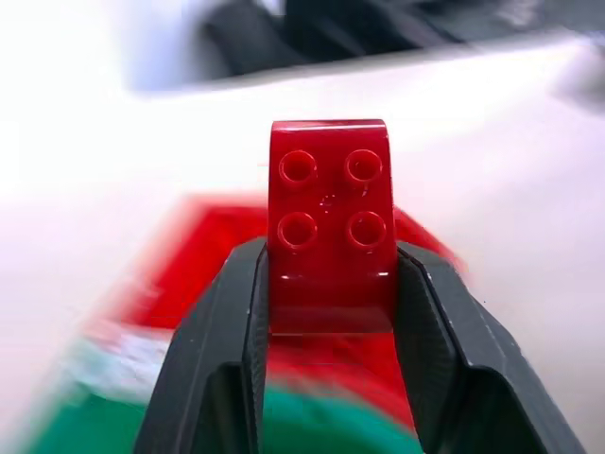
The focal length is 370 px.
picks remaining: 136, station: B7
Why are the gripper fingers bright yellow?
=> They aren't yellow, the gripper fingers are dark grey or black.
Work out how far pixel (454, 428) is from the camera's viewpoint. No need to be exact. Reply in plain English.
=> Roughly 63 mm.
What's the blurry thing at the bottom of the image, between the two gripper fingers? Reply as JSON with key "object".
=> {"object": "blurry green surface, possibly a bin or tray"}
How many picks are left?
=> 136 picks
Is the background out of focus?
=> Yes, the background is heavily blurred.
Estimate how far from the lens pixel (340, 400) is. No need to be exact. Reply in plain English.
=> It's about 152 mm away.
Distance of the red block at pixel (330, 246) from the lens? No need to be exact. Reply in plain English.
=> Depth: 86 mm.
